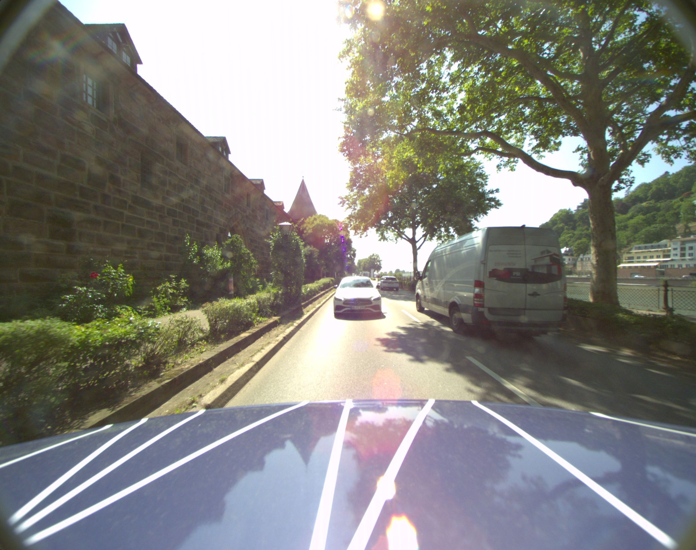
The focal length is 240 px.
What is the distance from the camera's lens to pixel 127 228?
9151 millimetres

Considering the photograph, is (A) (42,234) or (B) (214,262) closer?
(A) (42,234)

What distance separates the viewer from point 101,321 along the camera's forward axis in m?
6.46

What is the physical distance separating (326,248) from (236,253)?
22.3m

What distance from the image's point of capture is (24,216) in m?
6.27

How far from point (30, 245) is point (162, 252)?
14.8 ft

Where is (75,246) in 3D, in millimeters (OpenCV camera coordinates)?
(-8334, -952, 7431)

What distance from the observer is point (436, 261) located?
26.5 ft

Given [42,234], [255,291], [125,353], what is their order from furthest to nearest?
[255,291] > [42,234] > [125,353]

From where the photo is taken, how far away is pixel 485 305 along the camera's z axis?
4785mm

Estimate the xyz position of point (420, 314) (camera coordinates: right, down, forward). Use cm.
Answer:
(290, 152, 998)

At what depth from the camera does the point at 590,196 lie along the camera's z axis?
8150mm

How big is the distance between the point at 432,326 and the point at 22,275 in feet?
36.8

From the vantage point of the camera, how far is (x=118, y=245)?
8.84m

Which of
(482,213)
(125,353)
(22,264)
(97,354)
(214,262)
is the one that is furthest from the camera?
(482,213)

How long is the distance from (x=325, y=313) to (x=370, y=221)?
20725 mm

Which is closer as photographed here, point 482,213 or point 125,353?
point 125,353

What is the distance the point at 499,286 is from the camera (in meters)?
4.39

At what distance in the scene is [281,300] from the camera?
9496 mm

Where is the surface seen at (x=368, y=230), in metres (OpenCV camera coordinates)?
(2.49, -6.05, 31.57)

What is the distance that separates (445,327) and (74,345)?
780 centimetres

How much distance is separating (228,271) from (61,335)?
761 centimetres

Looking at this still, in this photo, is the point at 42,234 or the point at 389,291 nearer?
the point at 42,234
